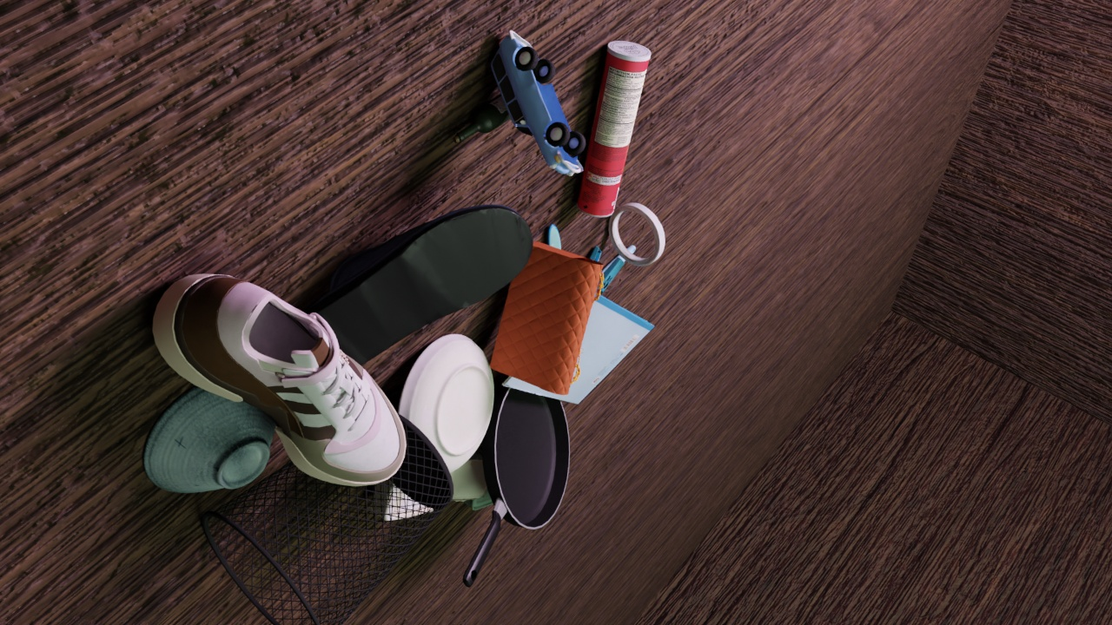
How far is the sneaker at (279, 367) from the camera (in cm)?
71.4
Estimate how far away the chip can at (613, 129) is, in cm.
99.4
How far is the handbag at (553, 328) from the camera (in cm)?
102.2
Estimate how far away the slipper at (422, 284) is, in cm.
81.6
